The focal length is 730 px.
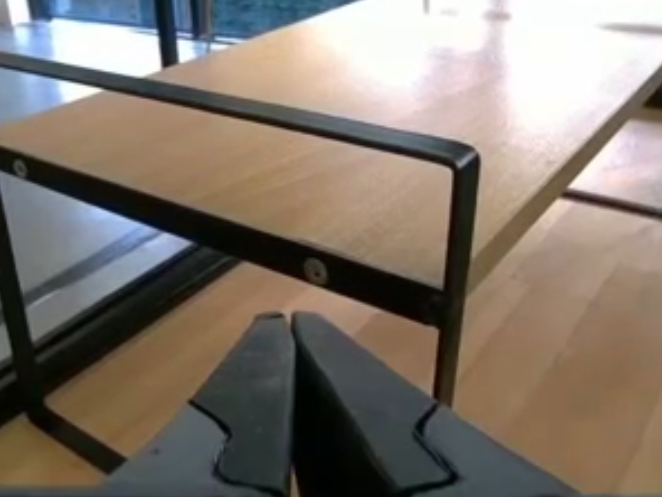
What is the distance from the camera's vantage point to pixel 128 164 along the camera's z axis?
260 millimetres

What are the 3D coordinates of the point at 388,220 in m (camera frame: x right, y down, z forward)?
(0.016, -0.009, 0.226)

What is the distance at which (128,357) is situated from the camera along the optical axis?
0.370m

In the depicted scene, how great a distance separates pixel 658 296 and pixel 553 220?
10.3cm

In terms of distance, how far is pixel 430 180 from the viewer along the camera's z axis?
0.814 feet

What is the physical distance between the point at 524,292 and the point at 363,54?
6.71 inches

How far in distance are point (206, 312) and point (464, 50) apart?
0.199m

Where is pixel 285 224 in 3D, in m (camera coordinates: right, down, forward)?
(-0.015, -0.007, 0.224)

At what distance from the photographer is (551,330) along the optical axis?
411 mm

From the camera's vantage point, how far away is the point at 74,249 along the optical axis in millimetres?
2135

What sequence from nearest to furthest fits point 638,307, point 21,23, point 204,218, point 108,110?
point 204,218 < point 108,110 < point 638,307 < point 21,23

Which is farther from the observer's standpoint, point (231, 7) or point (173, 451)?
point (231, 7)

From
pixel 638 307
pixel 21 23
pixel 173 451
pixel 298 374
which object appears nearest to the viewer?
pixel 173 451

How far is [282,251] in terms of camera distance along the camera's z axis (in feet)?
0.714

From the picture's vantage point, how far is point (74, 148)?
0.271 meters

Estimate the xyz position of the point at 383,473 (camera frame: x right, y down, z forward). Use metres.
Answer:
(0.004, 0.019, 0.063)

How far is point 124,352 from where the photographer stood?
373 millimetres

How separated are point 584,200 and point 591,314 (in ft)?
0.519

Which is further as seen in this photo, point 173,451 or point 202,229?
point 202,229

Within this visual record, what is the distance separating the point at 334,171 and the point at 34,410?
0.189 meters

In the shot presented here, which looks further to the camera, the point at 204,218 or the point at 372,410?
the point at 204,218

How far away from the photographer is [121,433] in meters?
0.322

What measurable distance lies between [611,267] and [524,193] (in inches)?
10.31
